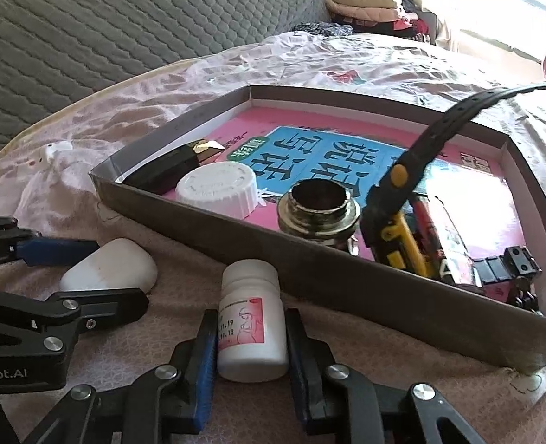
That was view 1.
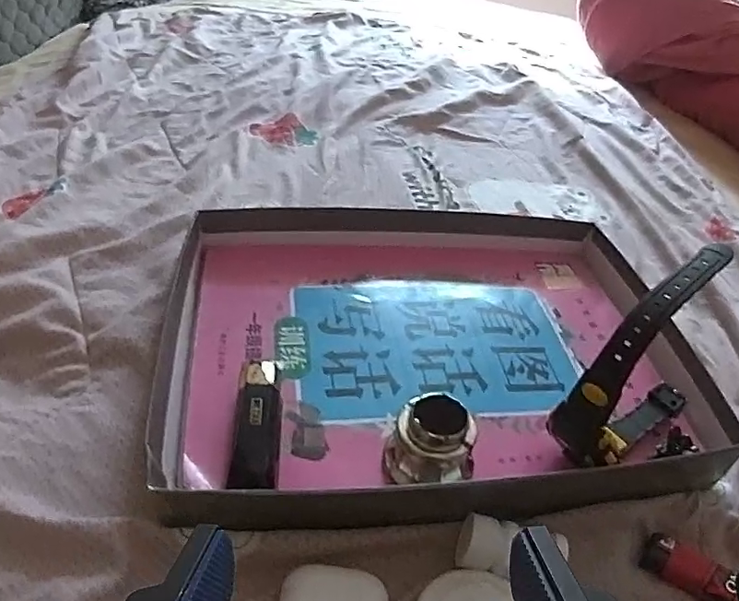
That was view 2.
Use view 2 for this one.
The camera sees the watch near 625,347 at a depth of 9.3 in.
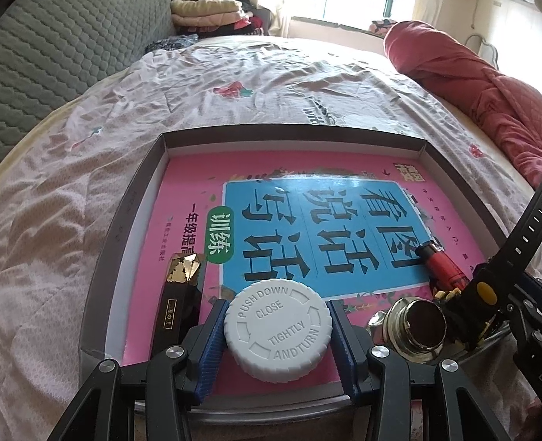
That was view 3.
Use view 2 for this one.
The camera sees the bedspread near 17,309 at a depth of 12.1 in.
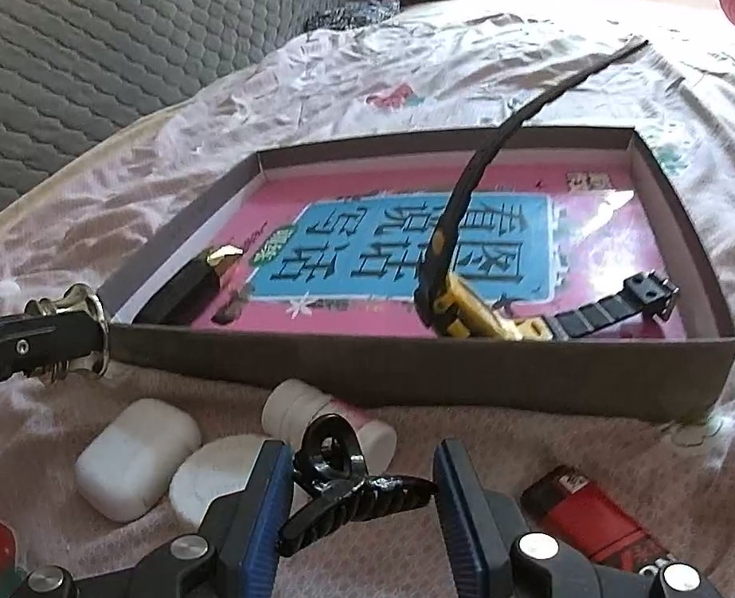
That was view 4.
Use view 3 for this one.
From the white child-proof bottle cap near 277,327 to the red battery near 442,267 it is 4.8 in.
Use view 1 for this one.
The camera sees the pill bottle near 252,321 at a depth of 3.8 in.
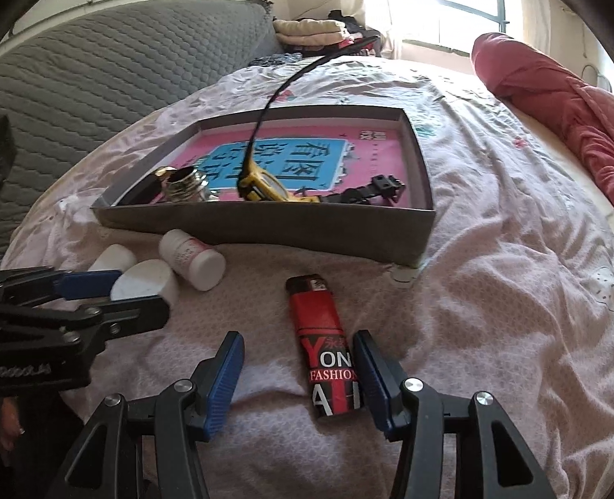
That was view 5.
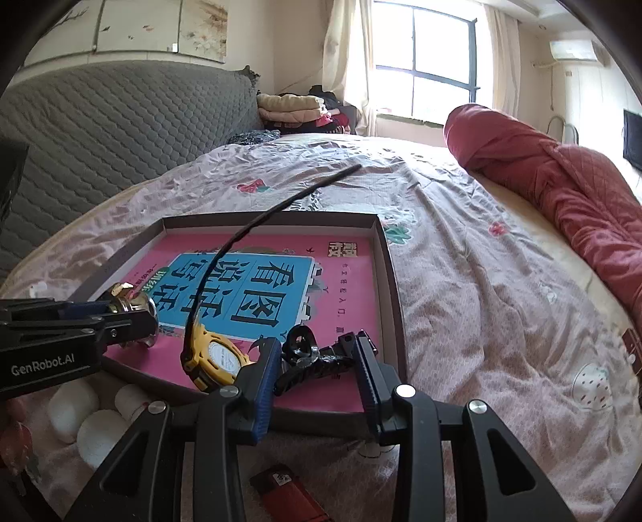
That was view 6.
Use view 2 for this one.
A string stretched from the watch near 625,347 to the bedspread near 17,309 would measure 13.4 in.
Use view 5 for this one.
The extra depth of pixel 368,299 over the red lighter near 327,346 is 0.9 in.
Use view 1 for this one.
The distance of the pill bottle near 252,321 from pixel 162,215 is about 3.1 in.
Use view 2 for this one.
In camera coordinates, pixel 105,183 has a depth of 17.6 in.
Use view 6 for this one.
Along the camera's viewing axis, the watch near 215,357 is 4.5 in out.
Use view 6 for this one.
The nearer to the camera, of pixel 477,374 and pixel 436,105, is pixel 477,374.
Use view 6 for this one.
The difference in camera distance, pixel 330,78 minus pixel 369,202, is 59.7 in.
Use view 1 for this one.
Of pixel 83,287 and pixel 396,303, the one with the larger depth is pixel 83,287.
